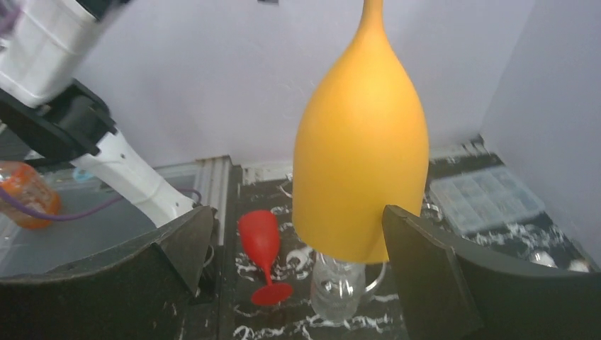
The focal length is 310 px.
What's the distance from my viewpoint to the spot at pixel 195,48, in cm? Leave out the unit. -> 65.5
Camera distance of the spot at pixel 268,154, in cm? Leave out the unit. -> 89.1
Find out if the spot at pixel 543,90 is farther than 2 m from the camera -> No
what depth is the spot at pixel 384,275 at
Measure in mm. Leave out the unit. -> 608
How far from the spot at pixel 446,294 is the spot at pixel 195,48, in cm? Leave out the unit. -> 69.8
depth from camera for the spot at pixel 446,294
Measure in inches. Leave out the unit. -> 3.3
